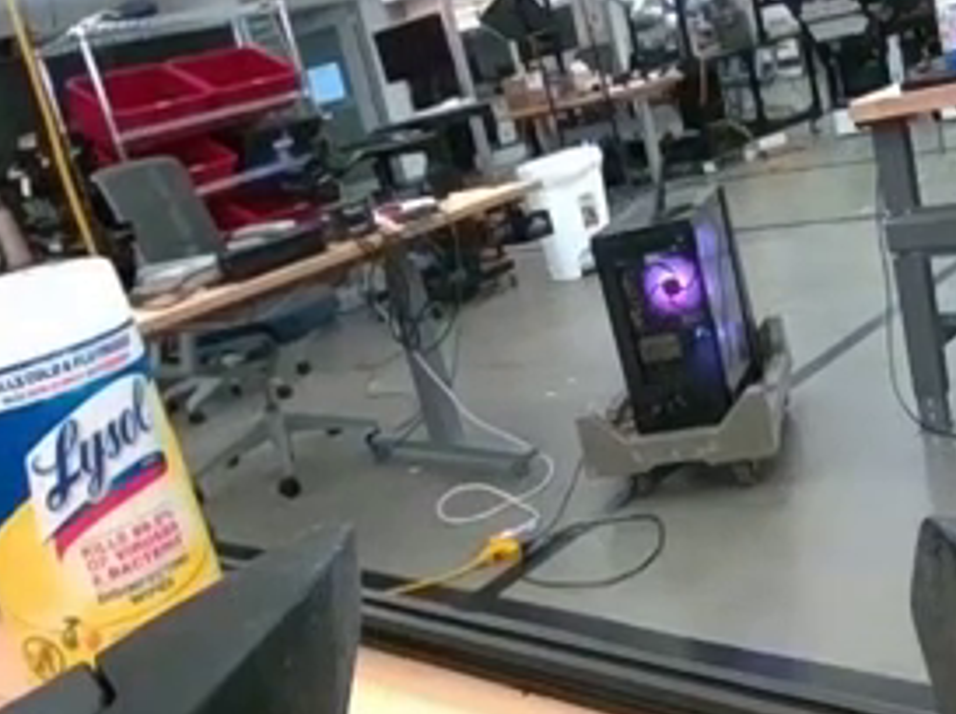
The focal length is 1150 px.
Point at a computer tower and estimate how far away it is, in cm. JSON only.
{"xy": [670, 271], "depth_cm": 250.8}
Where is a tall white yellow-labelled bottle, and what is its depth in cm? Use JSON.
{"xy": [22, 358], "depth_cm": 50.3}
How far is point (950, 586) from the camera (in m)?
0.099
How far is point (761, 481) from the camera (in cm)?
259.7
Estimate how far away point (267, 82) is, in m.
4.837
